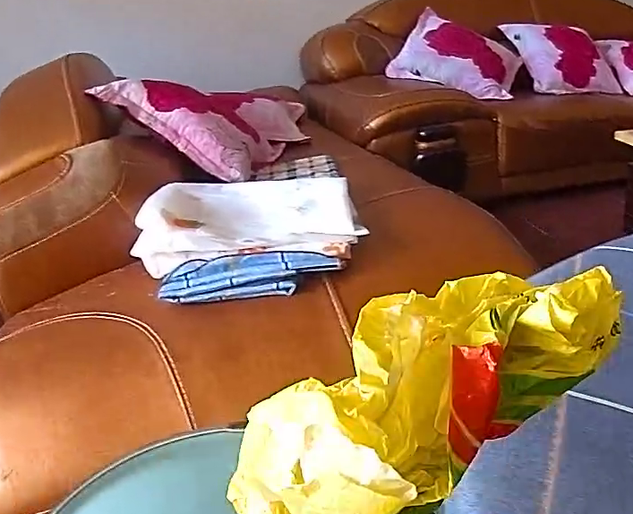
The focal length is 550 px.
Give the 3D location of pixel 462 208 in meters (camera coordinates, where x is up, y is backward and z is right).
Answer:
(0.100, -1.038, 0.276)

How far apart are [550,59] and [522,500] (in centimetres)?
237.3

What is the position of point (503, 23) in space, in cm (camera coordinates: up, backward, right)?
(113.0, -232.1, 82.9)

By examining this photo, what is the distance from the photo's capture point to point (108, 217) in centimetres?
104.6

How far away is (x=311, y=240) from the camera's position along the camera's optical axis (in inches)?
34.99

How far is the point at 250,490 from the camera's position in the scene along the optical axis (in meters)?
0.095

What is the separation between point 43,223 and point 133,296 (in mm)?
297

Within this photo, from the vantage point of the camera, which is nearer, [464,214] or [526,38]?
[464,214]

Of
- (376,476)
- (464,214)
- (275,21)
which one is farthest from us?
(275,21)

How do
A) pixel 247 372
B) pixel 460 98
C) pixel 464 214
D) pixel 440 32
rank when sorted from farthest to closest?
pixel 440 32 → pixel 460 98 → pixel 464 214 → pixel 247 372

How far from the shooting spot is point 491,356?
0.107 m

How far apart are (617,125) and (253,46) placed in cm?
158.4

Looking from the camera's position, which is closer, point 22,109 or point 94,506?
point 94,506

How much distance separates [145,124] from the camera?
52.30 inches

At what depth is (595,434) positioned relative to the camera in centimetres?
23.1

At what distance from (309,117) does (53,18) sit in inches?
48.54

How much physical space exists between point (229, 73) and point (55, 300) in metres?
1.730

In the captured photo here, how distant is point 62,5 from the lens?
6.816 feet

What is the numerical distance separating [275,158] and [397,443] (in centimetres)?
159.1

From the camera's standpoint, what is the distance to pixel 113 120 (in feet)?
4.325

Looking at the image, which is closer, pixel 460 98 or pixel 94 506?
pixel 94 506

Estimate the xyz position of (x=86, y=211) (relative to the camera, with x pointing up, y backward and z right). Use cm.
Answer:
(10.8, -103.8, -45.3)

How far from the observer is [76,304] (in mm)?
936
